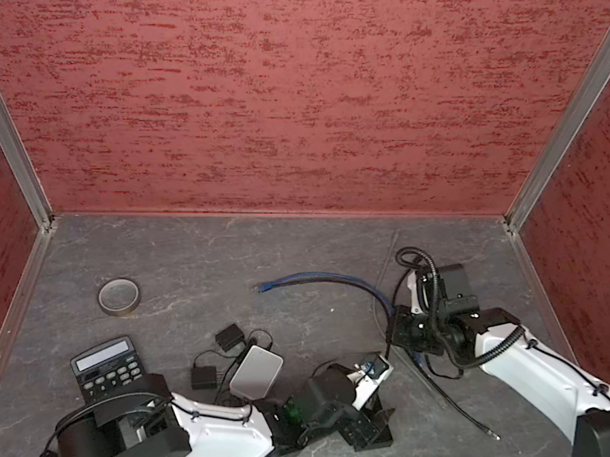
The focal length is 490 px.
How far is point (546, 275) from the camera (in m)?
1.167
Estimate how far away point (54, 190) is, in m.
1.217
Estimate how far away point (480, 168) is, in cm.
116.8
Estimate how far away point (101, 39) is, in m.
0.921
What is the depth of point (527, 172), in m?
1.182
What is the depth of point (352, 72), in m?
0.969
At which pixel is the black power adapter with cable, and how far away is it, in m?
(203, 377), 0.957 m
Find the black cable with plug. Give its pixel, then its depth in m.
(490, 432), 0.884 m
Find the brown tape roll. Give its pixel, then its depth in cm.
(118, 296), 108.4 cm
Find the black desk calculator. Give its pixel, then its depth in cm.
(113, 367), 94.4 cm
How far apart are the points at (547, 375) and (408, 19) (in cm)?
66.6
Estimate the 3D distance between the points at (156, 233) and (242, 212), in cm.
22.7
